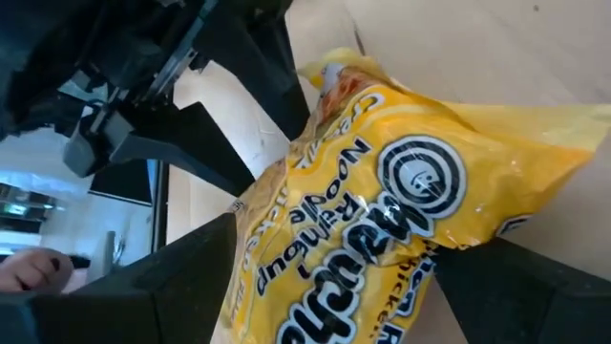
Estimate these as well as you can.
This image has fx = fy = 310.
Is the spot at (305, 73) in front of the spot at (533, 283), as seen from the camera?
No.
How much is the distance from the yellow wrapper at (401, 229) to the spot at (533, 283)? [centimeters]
3.0 centimeters.
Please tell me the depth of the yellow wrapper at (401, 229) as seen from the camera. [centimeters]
8.4 centimeters.
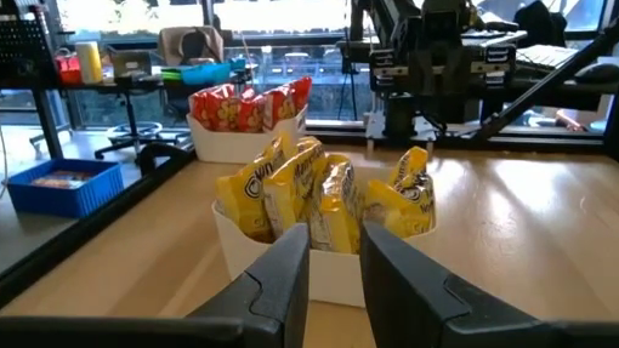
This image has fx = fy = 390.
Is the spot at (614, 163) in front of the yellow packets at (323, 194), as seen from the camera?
No.
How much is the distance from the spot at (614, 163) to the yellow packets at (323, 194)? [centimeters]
60.4 centimeters.
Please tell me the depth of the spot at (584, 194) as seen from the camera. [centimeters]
54.9 centimeters.
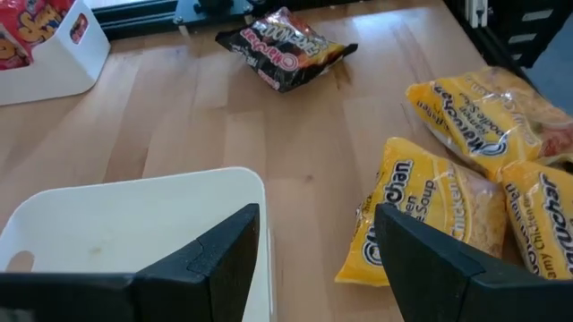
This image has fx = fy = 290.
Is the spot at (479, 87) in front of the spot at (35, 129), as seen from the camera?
Yes.
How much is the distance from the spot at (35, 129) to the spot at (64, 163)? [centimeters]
9.0 centimeters.
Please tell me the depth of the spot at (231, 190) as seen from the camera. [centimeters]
23.8 centimeters.
